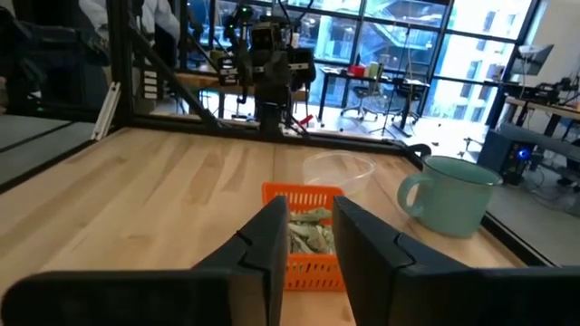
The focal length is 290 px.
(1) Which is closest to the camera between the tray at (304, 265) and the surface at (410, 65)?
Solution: The tray at (304, 265), by the look of it.
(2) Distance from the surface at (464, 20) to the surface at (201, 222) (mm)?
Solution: I get 4931 mm.
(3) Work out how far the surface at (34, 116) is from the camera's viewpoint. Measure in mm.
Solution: Maybe 720 mm.
